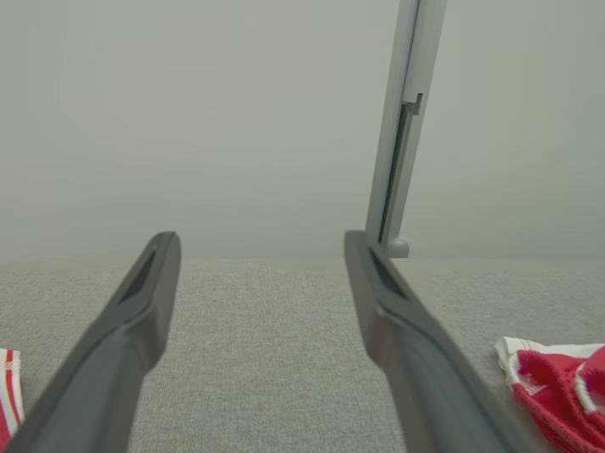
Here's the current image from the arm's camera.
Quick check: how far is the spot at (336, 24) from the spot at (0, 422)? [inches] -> 24.7 inches
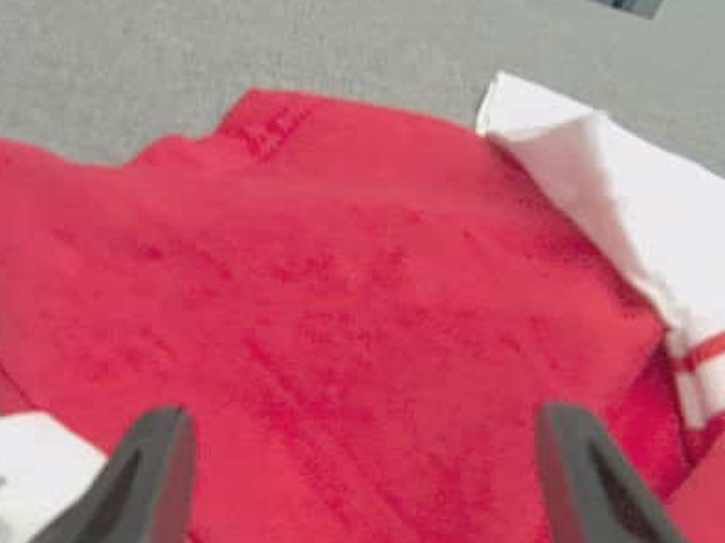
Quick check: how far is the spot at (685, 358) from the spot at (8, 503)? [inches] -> 4.7 inches
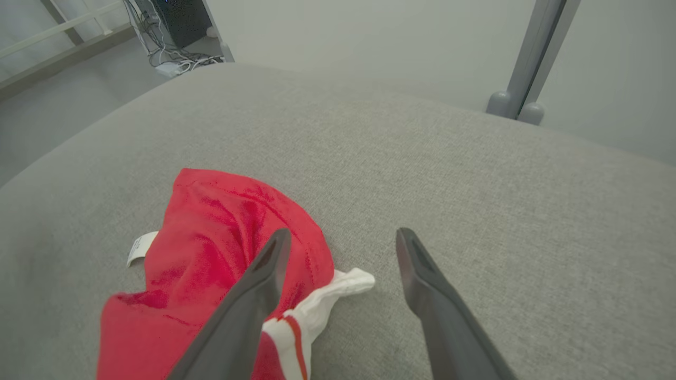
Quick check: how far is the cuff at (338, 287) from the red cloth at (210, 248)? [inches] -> 3.1 inches
